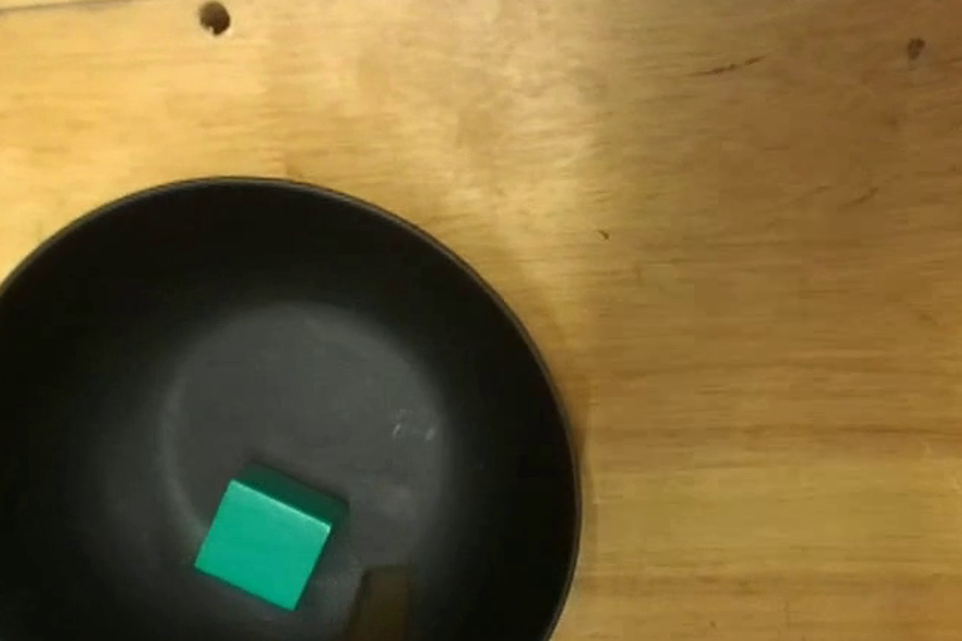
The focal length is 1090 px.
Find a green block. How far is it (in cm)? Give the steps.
Position in the image: (275, 518)
Edge pixels: (244, 589), (295, 480)
Size in pixels = √((295 − 244)² + (589 − 480)²) = 120 px
Real size ≈ 3.7 cm
Distance from the camera = focal length × real size ÷ size in pixels = 1090 × 3.7 ÷ 120 = 33.6 cm
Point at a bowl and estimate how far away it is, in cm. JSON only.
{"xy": [243, 327], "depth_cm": 34.1}
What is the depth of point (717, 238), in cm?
32.6
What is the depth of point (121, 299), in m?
0.312
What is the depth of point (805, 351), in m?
0.332
